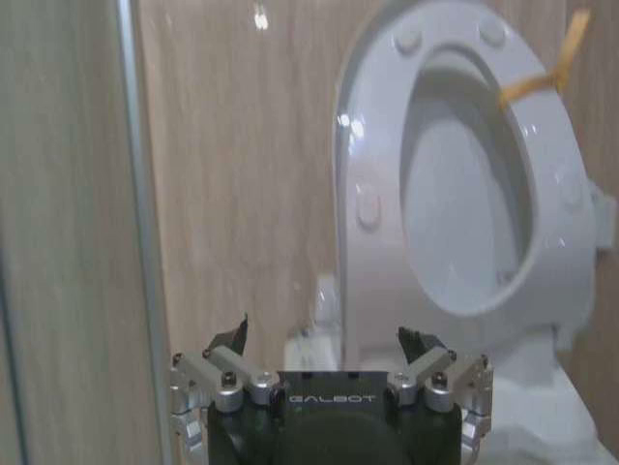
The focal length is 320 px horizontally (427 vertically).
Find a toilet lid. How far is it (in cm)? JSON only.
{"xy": [465, 213], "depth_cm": 53.5}
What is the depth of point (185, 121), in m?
0.73
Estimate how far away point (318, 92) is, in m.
0.76
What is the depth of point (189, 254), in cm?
73.3
